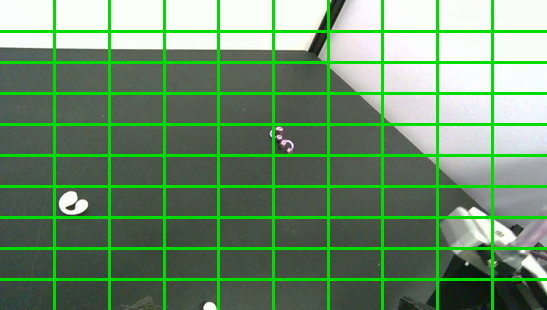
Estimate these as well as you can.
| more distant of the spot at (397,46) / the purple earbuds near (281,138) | The spot at (397,46). |
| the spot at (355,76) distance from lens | 86.0 centimeters. |
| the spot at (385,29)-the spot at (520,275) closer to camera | The spot at (520,275). |
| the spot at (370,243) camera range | 44.6 centimeters. |
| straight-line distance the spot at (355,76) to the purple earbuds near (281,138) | 45.5 centimeters. |
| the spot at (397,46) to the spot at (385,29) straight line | 5.9 centimeters. |
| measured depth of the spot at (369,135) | 67.6 centimeters. |
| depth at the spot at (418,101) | 73.2 centimeters. |
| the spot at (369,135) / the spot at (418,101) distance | 18.4 centimeters. |
